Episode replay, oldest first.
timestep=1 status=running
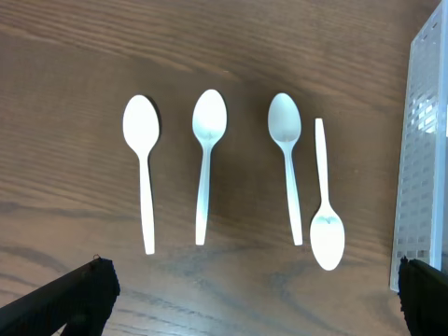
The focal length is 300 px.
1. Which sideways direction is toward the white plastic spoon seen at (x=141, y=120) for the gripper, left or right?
left
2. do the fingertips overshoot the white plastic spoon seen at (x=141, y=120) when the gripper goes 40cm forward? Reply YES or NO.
YES
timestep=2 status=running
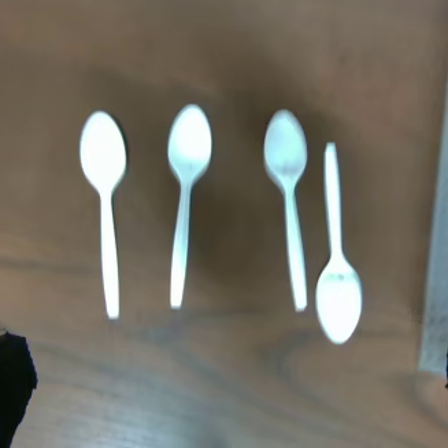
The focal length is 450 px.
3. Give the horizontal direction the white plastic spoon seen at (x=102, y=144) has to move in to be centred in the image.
right
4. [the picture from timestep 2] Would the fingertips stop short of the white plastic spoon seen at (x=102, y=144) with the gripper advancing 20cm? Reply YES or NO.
YES
